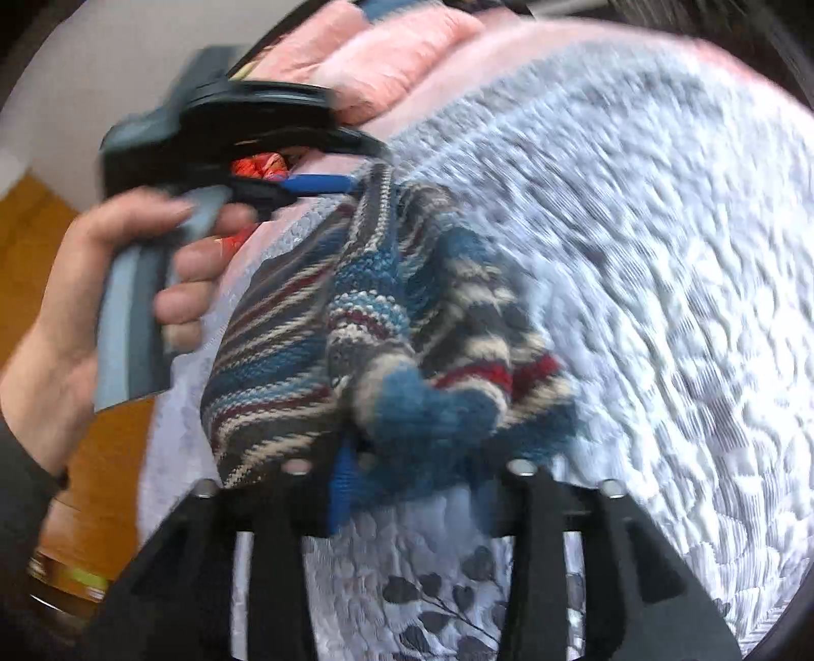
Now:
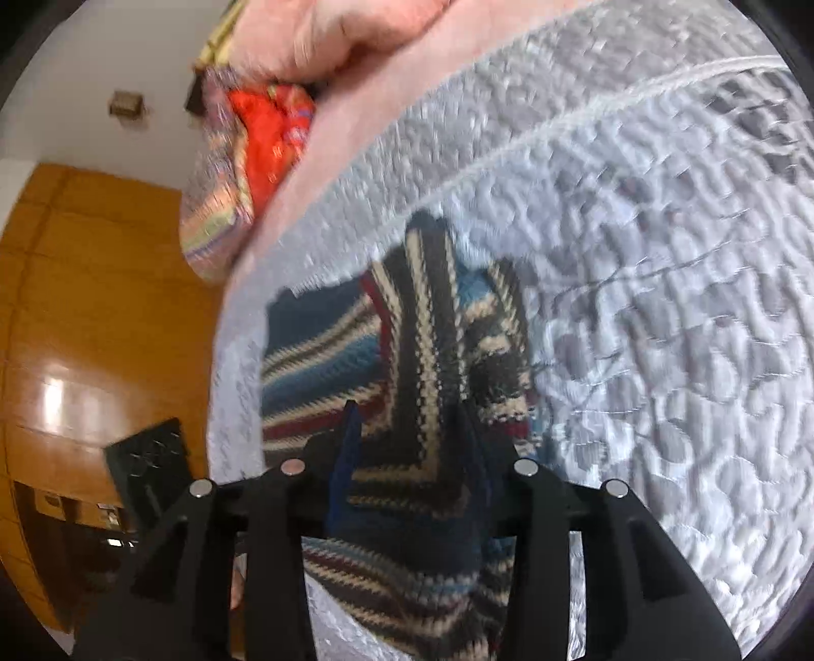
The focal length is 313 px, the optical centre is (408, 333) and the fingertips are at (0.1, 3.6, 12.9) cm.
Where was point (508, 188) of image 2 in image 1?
[445, 166]
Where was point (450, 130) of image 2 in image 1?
[408, 152]
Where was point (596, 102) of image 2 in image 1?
[500, 117]
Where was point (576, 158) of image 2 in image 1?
[490, 143]
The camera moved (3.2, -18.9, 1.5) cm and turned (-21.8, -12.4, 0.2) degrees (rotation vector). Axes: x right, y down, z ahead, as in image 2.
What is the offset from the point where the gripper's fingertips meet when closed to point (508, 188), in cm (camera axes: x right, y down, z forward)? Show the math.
Match in image 1: (445, 166)
Lens distortion: too large to triangulate
Estimated depth ≈ 18.1 cm
Right of the camera ≈ 6.5 cm
Down from the camera ≈ -9.5 cm
Offset = (right, down, depth) - fingertips = (6.5, -9.5, 18.1) - (0.1, 3.6, 12.9) = (6.4, -13.1, 5.2) cm
Would the fingertips close on that exact spot? no
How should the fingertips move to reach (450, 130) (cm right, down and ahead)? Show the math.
Match in image 1: (408, 152)
Lens distortion: too large to triangulate
Estimated depth ≈ 23.4 cm
Right of the camera ≈ 3.8 cm
Down from the camera ≈ -18.1 cm
Offset = (right, down, depth) - fingertips = (3.8, -18.1, 23.4) - (0.1, 3.6, 12.9) = (3.7, -21.7, 10.5) cm
Would the fingertips close on that exact spot? no
